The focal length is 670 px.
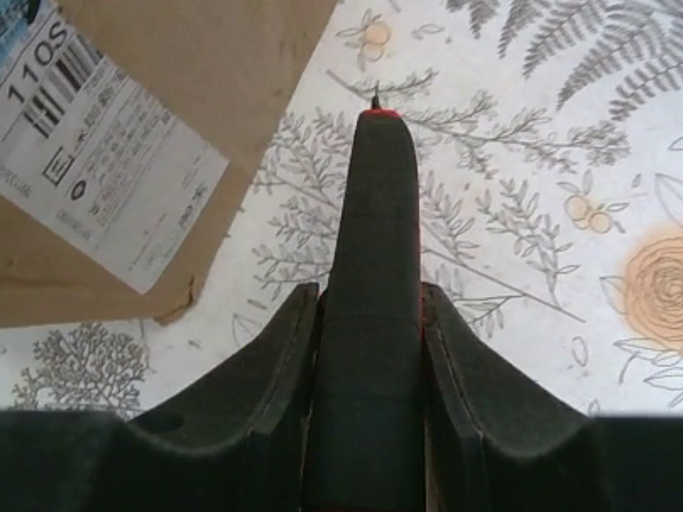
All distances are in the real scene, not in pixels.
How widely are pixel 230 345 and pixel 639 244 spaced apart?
16.1cm

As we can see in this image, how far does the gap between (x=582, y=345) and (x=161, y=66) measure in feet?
0.581

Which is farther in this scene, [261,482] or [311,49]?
[311,49]

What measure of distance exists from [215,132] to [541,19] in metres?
0.139

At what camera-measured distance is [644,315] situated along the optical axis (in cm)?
24.5

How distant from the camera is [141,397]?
0.262 meters

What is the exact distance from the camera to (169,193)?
0.203 m

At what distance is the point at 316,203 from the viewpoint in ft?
0.854

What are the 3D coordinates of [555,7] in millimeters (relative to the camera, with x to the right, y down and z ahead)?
(86, -100, 256)

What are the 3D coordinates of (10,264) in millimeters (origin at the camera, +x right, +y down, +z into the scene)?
(-75, 2, 154)

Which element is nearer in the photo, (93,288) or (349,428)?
(349,428)

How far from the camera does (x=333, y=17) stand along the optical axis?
0.265m

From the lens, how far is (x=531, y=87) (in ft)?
0.838

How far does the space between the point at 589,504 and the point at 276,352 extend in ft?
0.225

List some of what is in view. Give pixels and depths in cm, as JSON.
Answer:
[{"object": "white-and-blue printed label", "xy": [65, 141], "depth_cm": 14.8}]

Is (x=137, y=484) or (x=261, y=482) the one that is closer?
(x=137, y=484)

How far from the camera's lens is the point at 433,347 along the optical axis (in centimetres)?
10.8

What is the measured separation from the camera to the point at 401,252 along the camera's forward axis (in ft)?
0.414
